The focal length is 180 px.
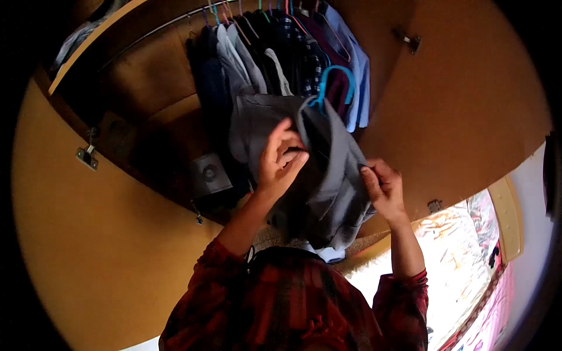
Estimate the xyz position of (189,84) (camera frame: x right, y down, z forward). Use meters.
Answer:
(-0.458, -0.450, 0.686)

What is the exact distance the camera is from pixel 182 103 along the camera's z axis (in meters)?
0.774

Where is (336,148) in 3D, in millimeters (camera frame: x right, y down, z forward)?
(71, -41, 242)

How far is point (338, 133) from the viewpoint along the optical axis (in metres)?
0.238

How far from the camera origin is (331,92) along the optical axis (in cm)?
47.9

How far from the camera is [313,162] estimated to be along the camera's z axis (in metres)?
0.342

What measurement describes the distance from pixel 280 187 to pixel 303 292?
180 mm

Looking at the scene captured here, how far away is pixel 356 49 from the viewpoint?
0.392 meters

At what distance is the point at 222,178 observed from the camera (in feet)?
3.710

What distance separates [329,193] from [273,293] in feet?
0.625

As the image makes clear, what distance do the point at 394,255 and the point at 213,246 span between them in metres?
0.364

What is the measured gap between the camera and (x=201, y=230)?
2.117ft

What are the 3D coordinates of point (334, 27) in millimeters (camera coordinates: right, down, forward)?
(148, -453, 381)

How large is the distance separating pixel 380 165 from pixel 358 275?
2.560 ft

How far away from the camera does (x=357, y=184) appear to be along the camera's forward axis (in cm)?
28.8

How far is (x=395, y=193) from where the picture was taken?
0.787ft

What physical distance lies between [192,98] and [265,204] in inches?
30.04

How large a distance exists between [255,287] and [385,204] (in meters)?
0.247
